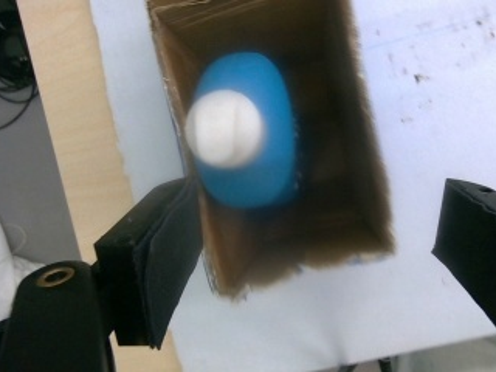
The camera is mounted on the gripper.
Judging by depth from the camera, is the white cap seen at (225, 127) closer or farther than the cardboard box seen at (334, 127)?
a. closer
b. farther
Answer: a
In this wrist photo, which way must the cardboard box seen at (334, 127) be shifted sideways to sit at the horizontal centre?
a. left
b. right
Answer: a
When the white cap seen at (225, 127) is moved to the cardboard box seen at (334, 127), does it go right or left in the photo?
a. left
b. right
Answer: b
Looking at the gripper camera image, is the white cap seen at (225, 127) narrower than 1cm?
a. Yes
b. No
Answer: b
